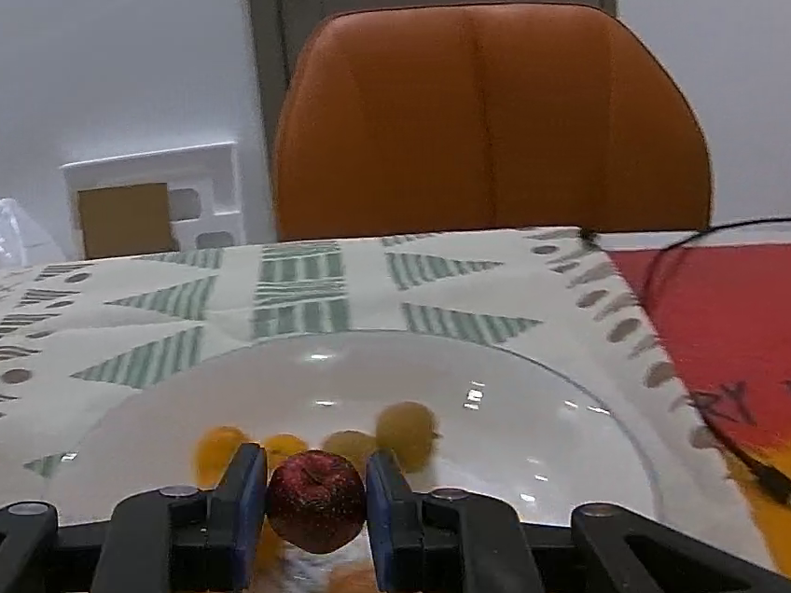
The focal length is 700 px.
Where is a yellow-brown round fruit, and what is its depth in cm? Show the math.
Position in the image: (407, 426)
Opposite edges: (376, 437), (437, 437)
Size in pixels = 437 − 376 = 61 px
Real size ≈ 2.4 cm
Distance from the camera = focal length × real size ÷ size in pixels = 700 × 2.4 ÷ 61 = 27.5 cm
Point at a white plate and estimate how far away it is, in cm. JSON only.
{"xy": [526, 438], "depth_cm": 25.7}
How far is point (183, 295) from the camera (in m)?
0.451
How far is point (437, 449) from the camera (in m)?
0.274
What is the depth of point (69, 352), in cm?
39.3
